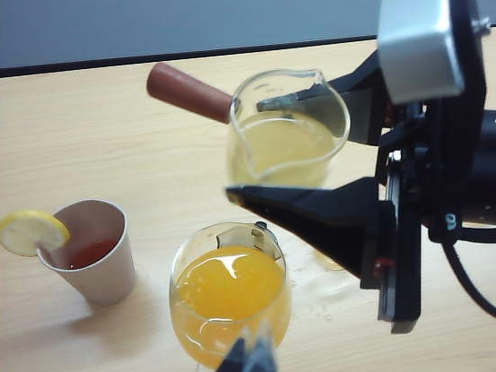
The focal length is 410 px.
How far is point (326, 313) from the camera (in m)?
0.428
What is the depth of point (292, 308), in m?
0.429
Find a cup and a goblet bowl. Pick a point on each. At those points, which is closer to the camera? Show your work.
Cup: pixel (284, 134), depth ≈ 20.8 cm
Goblet bowl: pixel (228, 291), depth ≈ 23.9 cm
Depths: 20.8 < 23.9
Answer: cup
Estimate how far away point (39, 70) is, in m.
1.811
